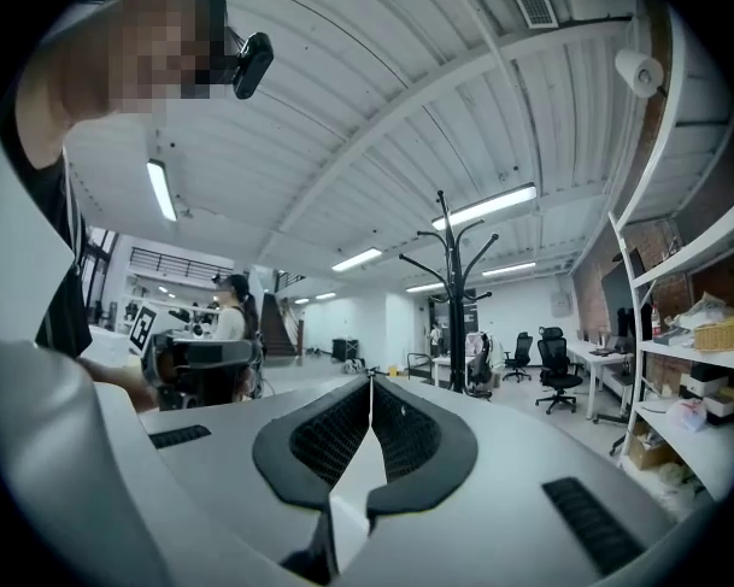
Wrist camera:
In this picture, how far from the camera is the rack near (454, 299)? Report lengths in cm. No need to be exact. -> 59 cm
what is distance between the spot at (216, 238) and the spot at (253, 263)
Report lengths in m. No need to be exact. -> 0.98 m
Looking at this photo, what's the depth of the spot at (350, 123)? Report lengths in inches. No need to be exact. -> 47 in
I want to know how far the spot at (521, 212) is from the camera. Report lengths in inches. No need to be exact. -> 74 in
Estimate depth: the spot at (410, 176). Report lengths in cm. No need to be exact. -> 179 cm
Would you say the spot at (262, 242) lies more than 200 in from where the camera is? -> No
